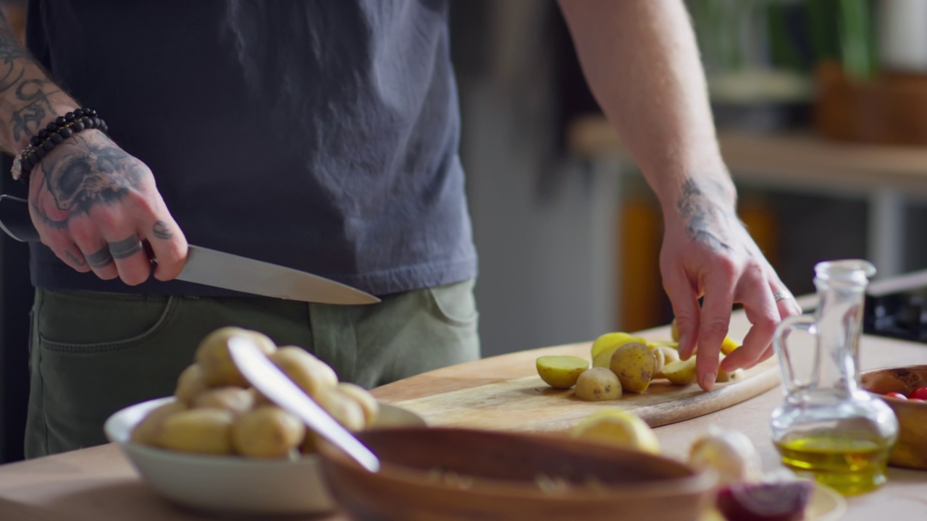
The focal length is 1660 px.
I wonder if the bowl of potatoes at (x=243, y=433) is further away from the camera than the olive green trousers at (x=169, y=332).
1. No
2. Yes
1. No
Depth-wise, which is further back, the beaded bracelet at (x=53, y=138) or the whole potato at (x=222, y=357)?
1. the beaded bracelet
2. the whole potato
1. the beaded bracelet
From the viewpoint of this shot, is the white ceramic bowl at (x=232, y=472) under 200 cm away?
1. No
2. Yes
2. Yes
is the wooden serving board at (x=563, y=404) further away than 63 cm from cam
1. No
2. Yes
2. Yes
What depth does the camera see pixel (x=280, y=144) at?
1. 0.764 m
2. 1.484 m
2. 1.484 m
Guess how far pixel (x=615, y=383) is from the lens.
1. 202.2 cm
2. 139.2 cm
2. 139.2 cm
